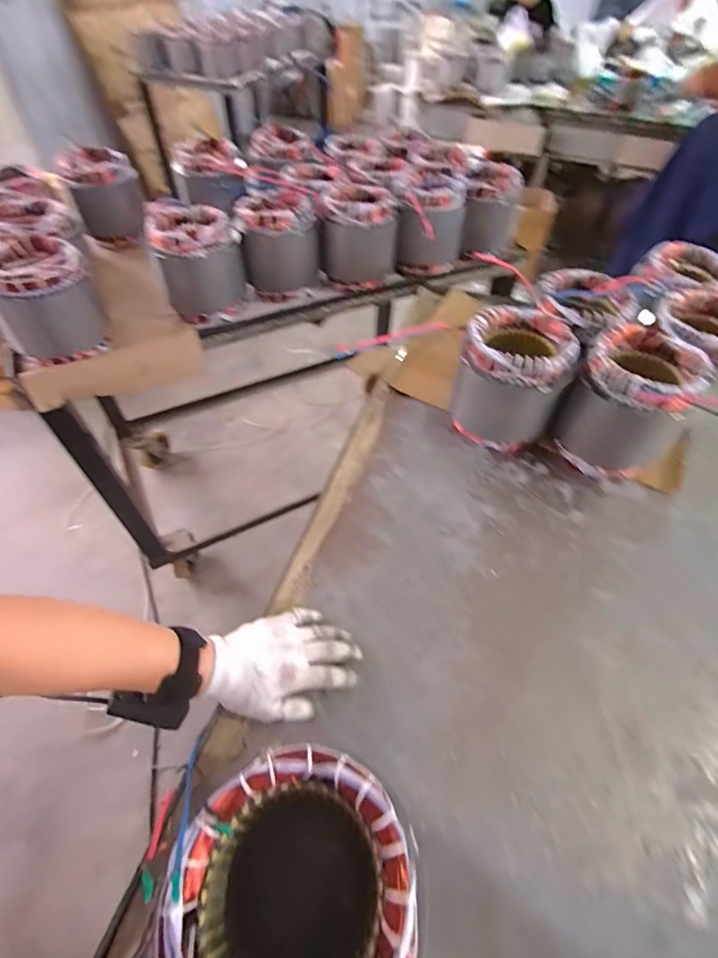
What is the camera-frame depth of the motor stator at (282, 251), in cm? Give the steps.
Edges: (276, 187), (276, 301)
Real size across the line of sight ~ 23.0 cm
Apparent size = 301 - 187 = 114 px
Focal length ~ 440 px
Distance = focal length * real size / apparent size = 440 * 23.0 / 114 = 88.8 cm
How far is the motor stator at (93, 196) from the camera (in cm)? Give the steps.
Edges: (82, 146), (136, 242)
Real size across the line of sight ~ 25.2 cm
Apparent size = sqrt((136 - 82)**2 + (242 - 146)**2) = 110 px
Distance = focal length * real size / apparent size = 440 * 25.2 / 110 = 100.8 cm
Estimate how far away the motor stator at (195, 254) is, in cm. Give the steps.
Edges: (195, 204), (195, 325)
Real size across the line of sight ~ 22.7 cm
Apparent size = 325 - 204 = 121 px
Distance = focal length * real size / apparent size = 440 * 22.7 / 121 = 82.5 cm
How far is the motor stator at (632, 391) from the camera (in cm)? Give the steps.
Edges: (667, 335), (584, 474)
Real size across the line of sight ~ 23.1 cm
Apparent size = sqrt((667 - 584)**2 + (474 - 335)**2) = 162 px
Distance = focal length * real size / apparent size = 440 * 23.1 / 162 = 62.7 cm
